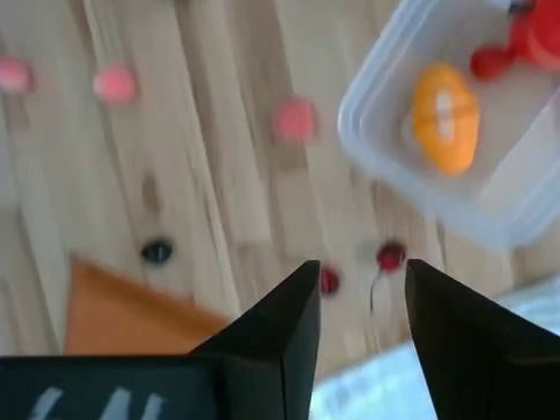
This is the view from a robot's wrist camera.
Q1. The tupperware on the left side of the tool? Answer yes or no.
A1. no

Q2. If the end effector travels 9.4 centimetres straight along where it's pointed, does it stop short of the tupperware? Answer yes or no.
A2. yes

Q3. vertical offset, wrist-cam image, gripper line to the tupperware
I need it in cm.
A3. 1.7 up

